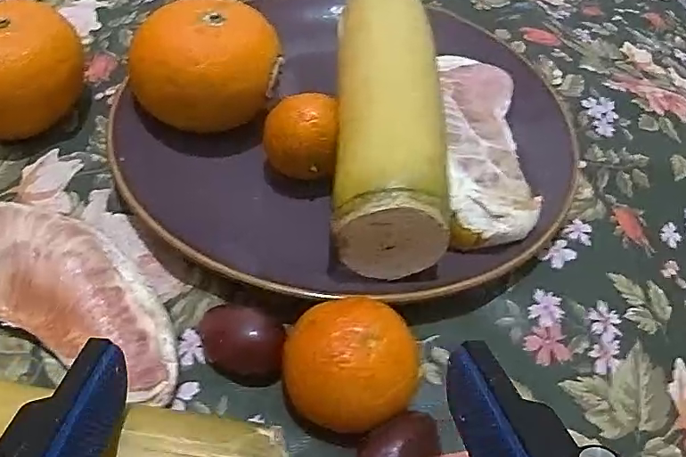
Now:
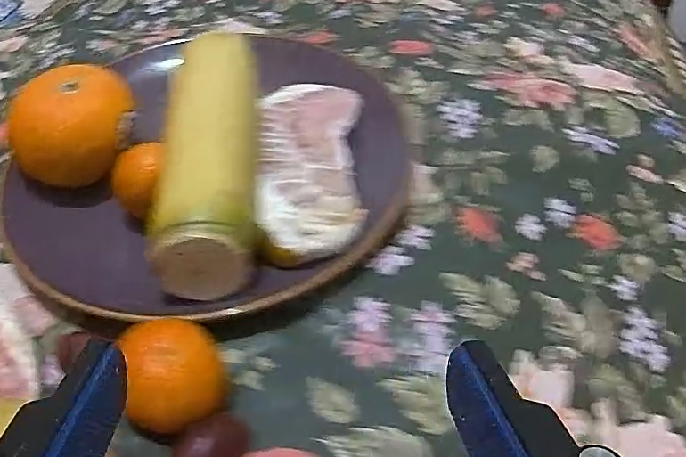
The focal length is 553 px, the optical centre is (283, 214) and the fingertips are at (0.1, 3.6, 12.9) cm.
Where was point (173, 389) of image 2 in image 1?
[370, 379]
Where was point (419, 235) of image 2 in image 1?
[581, 230]
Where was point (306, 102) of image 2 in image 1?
[461, 74]
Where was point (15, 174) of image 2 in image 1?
[129, 111]
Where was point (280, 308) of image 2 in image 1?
[455, 294]
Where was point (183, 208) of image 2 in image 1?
[380, 171]
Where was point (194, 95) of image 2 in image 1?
[376, 47]
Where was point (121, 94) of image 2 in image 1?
[271, 36]
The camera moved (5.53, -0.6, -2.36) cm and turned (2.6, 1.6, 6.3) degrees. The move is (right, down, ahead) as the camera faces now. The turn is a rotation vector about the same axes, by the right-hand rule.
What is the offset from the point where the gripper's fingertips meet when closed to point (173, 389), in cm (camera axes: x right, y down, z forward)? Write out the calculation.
Match in image 1: (370, 379)
Lens distortion: small
With the camera's turn undone = (370, 379) rotated by (-2.6, -1.6, -6.3) degrees = (375, 396)
Parallax in x = 375 − 173 = 202 px
Pixels from centre = 375 − 283 = 92 px
Depth = (focal length × move right − pixels from centre × move ahead) / parallax = (553 × 5.53 − 92 × (-2.36)) / 202 = (3058.09 − (-217.12)) / 202 = 3275.21 / 202 = 16.2 cm
Right of the camera ≈ -3.4 cm
Down from the camera ≈ 5.4 cm
Offset = (right, down, depth) − fingertips = (-3.4, 5.4, 16.2) − (0.1, 3.6, 12.9) = (-3.5, 1.8, 3.3) cm
Between the fingers? no
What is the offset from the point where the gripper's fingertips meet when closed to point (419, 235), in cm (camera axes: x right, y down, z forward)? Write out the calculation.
Match in image 1: (581, 230)
Lens distortion: too large to triangulate
Depth ≈ 21.7 cm
Right of the camera = (x − centre x) × depth / focal length = (419 − 283) × 21.7 / 553 = 5.3 cm
Down from the camera = (y − centre y) × depth / focal length = (235 − 214) × 21.7 / 553 = 0.8 cm
Offset = (right, down, depth) − fingertips = (5.3, 0.8, 21.7) − (0.1, 3.6, 12.9) = (5.2, -2.8, 8.8) cm
Between the fingers? no
